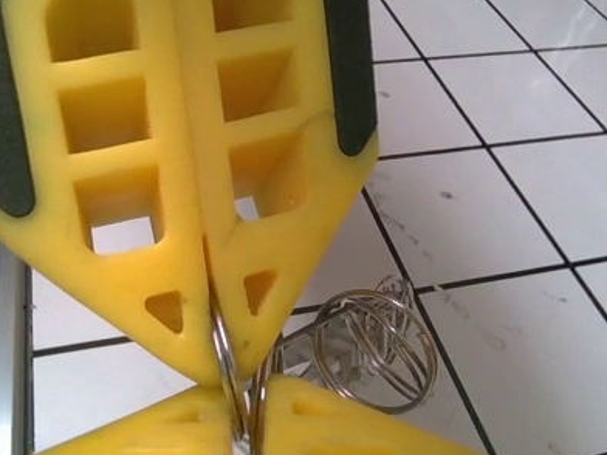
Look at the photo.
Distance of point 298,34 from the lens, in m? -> Depth: 0.079 m.
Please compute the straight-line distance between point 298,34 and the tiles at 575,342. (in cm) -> Just about 30.8 cm.
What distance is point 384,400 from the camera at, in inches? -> About 11.7 in from the camera.
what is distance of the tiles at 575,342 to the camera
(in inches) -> It's about 13.4 in away.
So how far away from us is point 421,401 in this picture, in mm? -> It's 299 mm away.
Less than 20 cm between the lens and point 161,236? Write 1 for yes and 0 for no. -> 1
